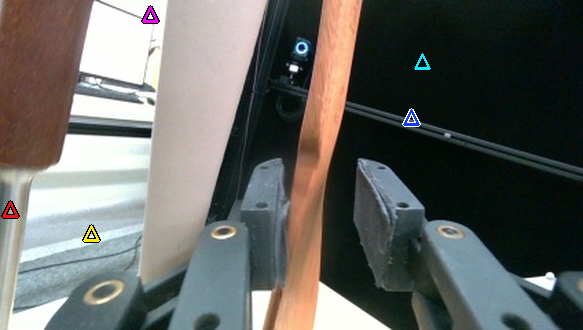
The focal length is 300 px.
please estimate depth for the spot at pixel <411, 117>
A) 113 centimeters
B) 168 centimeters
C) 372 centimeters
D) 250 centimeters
A
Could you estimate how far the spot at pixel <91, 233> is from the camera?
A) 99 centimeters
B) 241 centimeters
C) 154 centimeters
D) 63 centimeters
C
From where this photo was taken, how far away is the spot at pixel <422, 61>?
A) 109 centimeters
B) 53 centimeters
A
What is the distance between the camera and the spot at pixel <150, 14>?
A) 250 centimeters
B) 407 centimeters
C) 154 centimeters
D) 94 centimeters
C
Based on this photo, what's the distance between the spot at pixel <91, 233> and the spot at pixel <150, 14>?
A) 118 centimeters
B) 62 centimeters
A
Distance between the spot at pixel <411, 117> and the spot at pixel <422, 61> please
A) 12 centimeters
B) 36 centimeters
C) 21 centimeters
C
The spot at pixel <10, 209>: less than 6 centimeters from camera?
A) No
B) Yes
A
